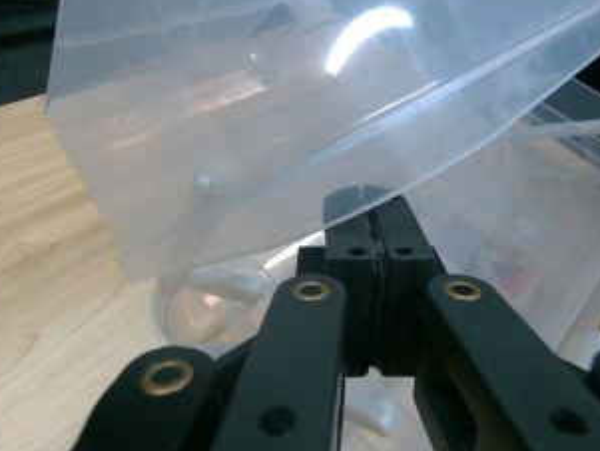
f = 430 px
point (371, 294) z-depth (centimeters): 8.6
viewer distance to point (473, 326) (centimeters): 6.5
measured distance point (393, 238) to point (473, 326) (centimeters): 2.9
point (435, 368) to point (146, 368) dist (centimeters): 4.8
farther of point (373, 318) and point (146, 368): point (373, 318)
